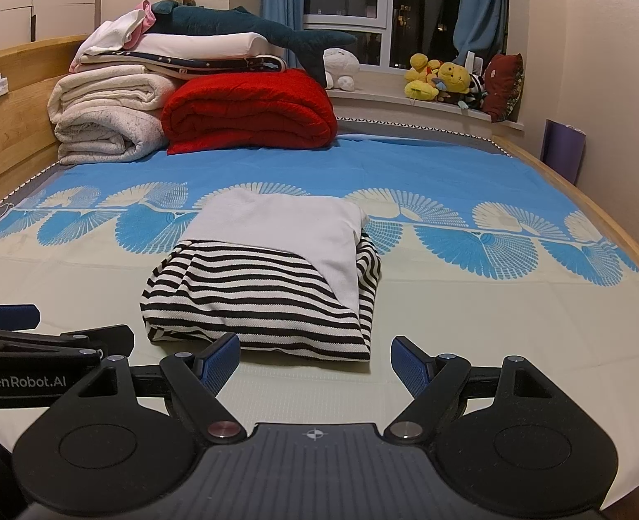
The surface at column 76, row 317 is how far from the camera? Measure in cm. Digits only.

34.2

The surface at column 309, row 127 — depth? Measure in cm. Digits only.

89.5

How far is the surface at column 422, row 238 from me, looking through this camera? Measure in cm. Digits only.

53.2

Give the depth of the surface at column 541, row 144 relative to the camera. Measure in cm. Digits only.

114.8

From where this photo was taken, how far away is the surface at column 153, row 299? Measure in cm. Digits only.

30.1

